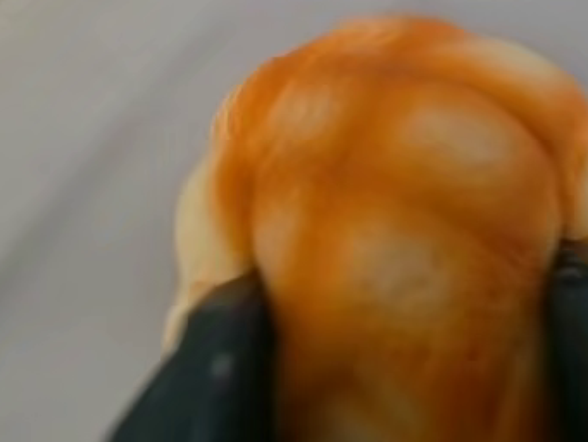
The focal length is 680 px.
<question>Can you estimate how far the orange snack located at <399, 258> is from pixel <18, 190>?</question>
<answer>About 8.1 centimetres.</answer>
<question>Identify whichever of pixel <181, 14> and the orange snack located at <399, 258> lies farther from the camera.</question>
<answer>Pixel <181, 14>.</answer>
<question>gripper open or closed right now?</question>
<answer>Partly open, fingers apart.</answer>
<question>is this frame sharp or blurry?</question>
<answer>Blurry, soft focus throughout.</answer>
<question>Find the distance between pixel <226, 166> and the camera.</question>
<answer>About 9.1 centimetres.</answer>
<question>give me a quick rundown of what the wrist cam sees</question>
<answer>A glossy, golden-orange item with paler patches, resembling a bread roll or pastry, fills much of the view. Dark finger tips are visible on either side of it. The background is a plain grey surface with a faint darker diagonal band on the left.</answer>
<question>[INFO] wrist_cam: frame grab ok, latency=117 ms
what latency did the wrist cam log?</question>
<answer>The wrist cam logged a latency of 117 ms.</answer>
